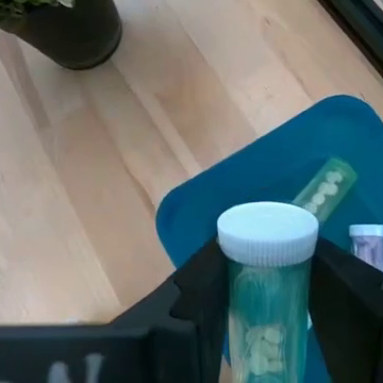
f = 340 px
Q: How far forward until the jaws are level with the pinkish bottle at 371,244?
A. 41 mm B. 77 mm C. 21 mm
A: B
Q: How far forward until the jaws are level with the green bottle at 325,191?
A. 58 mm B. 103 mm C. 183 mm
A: B
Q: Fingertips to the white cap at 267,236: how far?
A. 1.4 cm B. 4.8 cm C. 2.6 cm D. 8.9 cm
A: C
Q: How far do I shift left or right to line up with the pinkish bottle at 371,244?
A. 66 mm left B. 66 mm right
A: B
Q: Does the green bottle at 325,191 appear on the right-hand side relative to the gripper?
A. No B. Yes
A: B
